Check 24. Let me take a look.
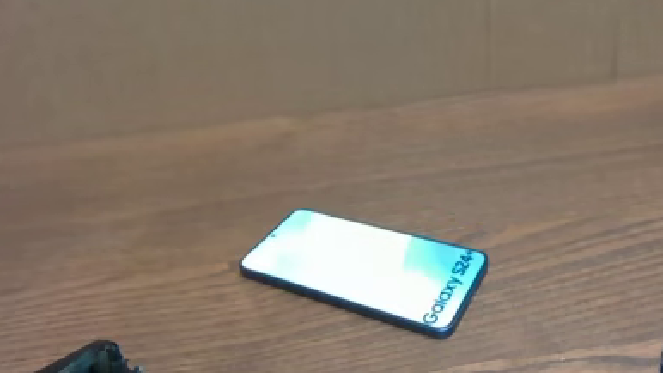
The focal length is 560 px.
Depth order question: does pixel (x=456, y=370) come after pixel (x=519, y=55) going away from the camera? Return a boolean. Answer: False
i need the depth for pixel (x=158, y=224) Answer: Approximately 473mm.
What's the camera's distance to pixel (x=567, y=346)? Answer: Somewhere near 298mm.
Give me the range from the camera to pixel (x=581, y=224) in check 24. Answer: 386mm.
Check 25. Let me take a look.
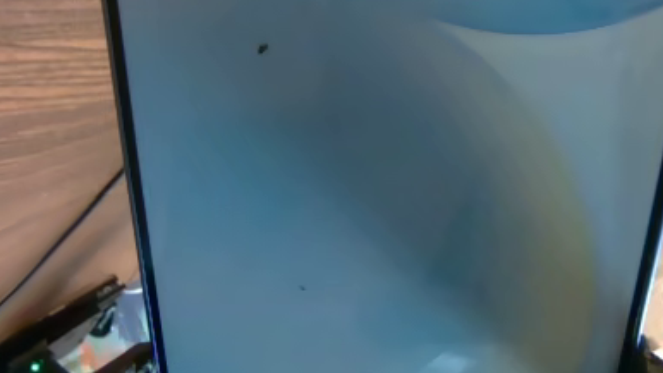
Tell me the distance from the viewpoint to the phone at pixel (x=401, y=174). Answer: Depth: 76mm.
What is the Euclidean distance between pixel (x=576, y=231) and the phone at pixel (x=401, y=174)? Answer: Straight line: 26mm.
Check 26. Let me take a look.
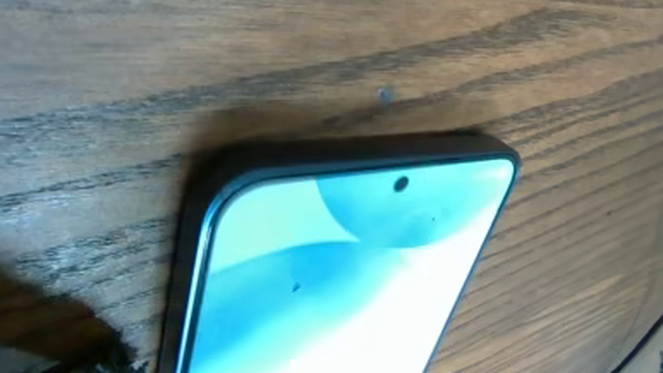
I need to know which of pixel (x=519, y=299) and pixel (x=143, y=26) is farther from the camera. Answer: Pixel (x=519, y=299) is deeper.
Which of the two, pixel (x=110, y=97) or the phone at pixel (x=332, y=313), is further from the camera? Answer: The phone at pixel (x=332, y=313) is deeper.
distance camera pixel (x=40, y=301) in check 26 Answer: Roughly 87mm.
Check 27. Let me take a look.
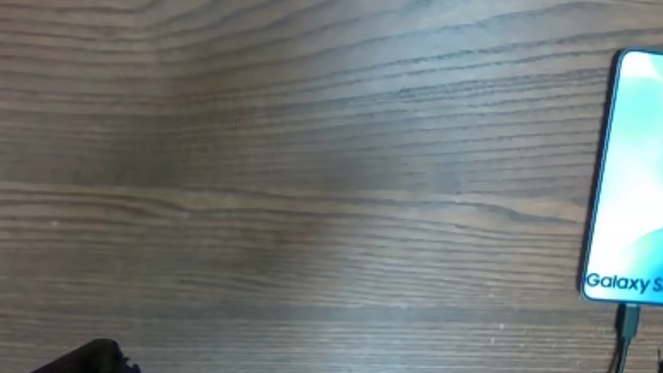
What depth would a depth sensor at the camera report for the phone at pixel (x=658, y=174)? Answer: Around 321mm.
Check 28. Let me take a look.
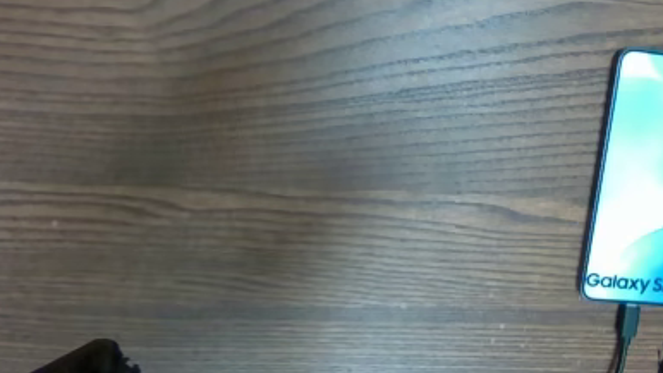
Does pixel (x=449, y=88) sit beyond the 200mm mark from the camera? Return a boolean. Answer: True
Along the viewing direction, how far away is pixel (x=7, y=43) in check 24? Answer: Around 590mm.
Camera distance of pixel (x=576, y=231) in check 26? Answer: 188mm from the camera.
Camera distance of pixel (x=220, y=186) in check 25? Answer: Approximately 80mm.
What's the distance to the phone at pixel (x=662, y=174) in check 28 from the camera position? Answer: Its depth is about 321mm.
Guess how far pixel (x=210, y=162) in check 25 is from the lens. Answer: Estimated at 79mm.
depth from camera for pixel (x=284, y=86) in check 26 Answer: Estimated at 89mm.
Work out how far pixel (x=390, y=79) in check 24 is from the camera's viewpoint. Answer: Close to 606mm.
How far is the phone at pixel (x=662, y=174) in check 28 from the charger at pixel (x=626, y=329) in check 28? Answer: About 103mm.
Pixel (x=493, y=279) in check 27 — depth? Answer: Roughly 343mm from the viewpoint.
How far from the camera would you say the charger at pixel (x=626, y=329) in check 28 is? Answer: That's 341mm.
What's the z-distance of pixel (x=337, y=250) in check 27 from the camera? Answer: That's 340mm.
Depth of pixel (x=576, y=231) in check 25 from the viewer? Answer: 76mm.
